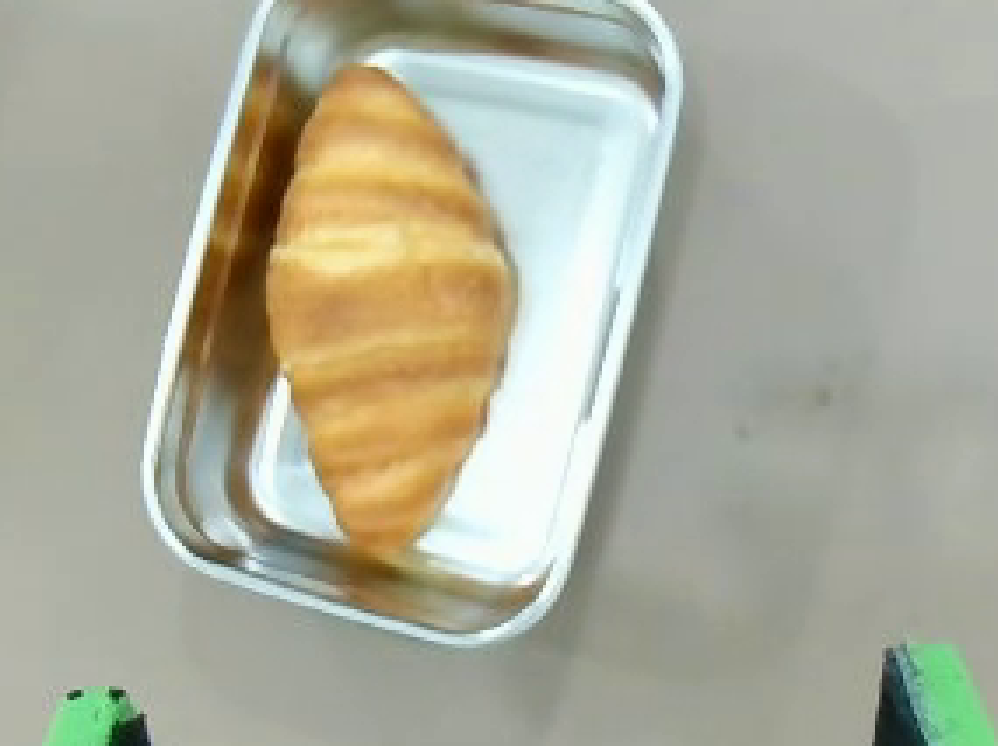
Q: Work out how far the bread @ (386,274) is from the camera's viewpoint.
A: I'd estimate 35cm.
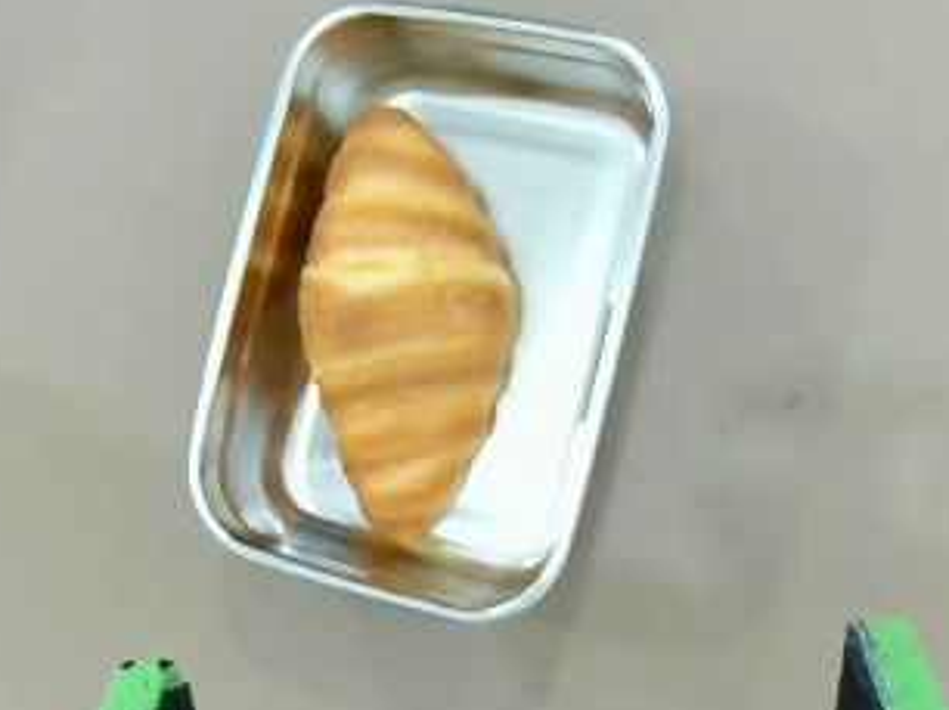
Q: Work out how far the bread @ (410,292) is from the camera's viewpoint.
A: I'd estimate 35cm.
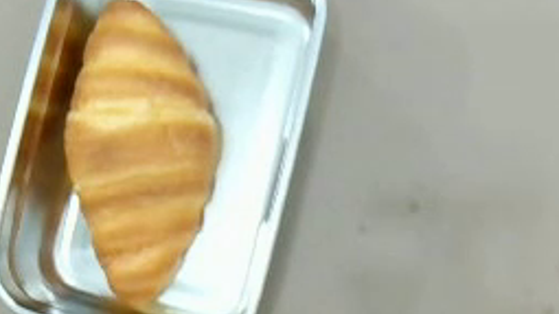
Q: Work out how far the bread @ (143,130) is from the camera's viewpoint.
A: I'd estimate 35cm.
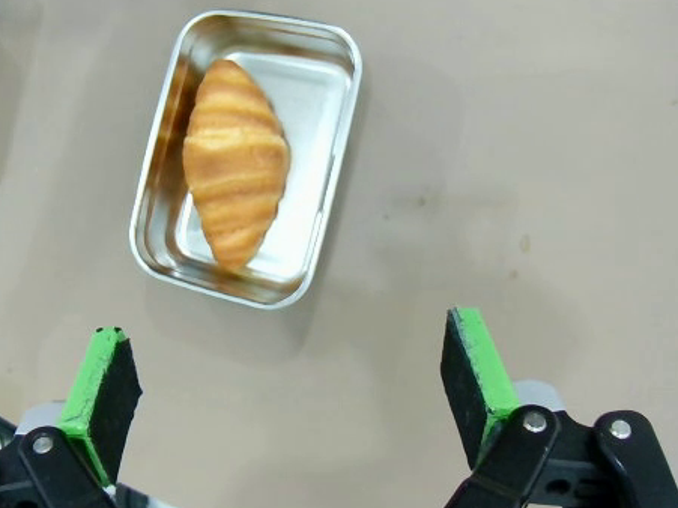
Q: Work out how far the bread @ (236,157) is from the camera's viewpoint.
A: I'd estimate 35cm.
